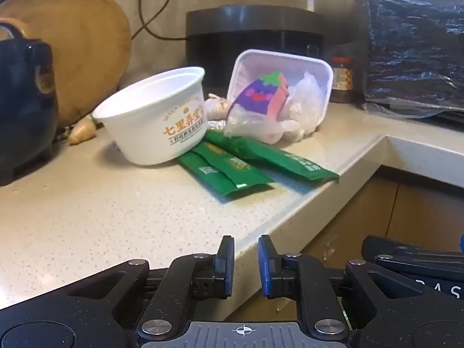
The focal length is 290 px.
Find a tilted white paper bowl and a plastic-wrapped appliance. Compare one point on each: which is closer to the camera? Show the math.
Tilted white paper bowl: pixel (155, 116), depth ≈ 28.6 cm
Plastic-wrapped appliance: pixel (457, 61), depth ≈ 40.5 cm
Comparison: 28.6 < 40.5
Answer: tilted white paper bowl
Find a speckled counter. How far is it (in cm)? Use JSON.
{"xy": [84, 225], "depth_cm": 22.0}
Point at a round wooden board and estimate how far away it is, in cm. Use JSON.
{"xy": [84, 42], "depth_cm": 48.6}
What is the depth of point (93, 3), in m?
0.487
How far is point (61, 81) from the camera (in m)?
0.468
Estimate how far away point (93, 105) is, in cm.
50.8
